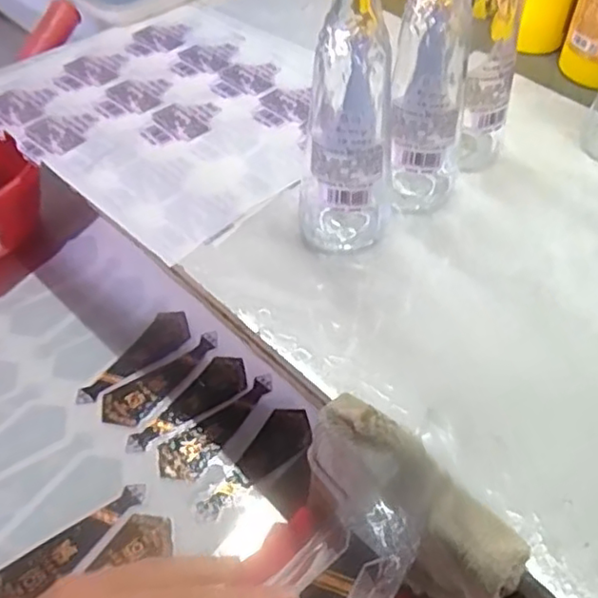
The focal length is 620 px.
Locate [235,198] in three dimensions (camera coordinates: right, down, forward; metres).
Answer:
(-0.048, -0.079, 0.493)

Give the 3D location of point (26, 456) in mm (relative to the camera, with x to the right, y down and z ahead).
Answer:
(-194, 113, 473)

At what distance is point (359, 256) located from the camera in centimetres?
45.2

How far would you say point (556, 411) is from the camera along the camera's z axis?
36.6cm

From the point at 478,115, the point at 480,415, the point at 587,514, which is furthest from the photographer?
the point at 478,115

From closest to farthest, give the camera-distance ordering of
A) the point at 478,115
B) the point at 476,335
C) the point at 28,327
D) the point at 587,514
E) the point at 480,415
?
the point at 587,514, the point at 480,415, the point at 476,335, the point at 478,115, the point at 28,327

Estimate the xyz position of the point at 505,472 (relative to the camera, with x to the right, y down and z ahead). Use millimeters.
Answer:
(116, 97, 342)

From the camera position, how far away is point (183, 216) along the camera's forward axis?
0.476m

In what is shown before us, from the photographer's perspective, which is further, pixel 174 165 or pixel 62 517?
pixel 174 165

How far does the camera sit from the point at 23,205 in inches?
23.01

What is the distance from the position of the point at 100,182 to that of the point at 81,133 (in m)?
0.073

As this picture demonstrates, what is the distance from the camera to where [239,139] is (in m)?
0.543

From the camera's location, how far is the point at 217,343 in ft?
1.769

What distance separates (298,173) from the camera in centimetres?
50.6

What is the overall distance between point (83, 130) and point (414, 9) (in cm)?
30.8

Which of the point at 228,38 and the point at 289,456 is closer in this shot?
the point at 289,456

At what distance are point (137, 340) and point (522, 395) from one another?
0.322 meters

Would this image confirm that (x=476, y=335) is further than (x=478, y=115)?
No

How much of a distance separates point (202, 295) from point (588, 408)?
0.261 m

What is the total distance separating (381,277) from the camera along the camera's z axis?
0.441 metres

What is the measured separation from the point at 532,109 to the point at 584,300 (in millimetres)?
241

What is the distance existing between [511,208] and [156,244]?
0.904 feet

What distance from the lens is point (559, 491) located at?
0.335 m
